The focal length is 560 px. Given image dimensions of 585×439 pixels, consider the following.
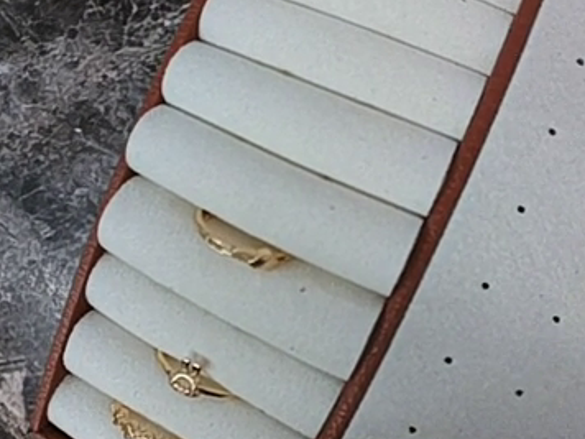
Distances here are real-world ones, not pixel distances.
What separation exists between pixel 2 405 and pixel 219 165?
107 millimetres

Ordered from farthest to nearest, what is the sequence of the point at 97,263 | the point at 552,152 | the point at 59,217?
1. the point at 59,217
2. the point at 97,263
3. the point at 552,152

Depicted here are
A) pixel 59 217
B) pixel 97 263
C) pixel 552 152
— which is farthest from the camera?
pixel 59 217

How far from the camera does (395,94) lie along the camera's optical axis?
97 mm

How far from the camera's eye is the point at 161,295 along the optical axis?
108 mm

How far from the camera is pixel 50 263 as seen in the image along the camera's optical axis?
14.1 centimetres

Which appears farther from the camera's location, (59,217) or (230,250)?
(59,217)

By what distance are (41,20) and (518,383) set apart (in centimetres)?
15.0

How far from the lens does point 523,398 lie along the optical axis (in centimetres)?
9.0

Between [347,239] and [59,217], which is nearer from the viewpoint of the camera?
[347,239]

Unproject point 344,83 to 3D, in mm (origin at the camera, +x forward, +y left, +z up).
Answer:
(100, -9, 25)

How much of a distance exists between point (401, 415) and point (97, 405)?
0.214ft

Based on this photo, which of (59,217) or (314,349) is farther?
(59,217)

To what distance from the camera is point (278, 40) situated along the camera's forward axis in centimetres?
10.3

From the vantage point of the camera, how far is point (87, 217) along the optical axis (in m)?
0.138

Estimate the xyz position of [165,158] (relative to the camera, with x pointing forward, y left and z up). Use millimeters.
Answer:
(103, 24, 11)

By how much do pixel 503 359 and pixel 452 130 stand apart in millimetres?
41

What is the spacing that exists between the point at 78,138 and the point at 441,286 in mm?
99

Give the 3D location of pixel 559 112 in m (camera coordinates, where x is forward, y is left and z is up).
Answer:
(0.089, -0.046, 0.019)

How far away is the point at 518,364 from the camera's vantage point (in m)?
0.090

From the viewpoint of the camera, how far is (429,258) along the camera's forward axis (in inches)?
3.71

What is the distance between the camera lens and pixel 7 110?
14.6cm
